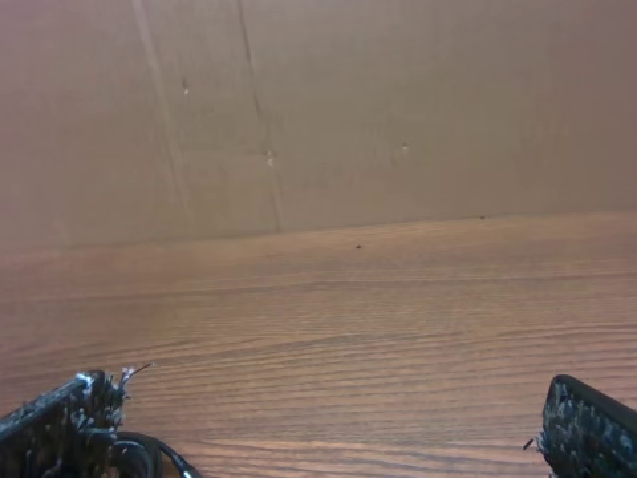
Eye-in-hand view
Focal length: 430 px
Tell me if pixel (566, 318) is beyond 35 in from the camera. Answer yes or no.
no
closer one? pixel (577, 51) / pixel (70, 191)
pixel (577, 51)
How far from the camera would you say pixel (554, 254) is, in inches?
19.2 in
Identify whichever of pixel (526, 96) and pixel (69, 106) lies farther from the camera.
pixel (69, 106)
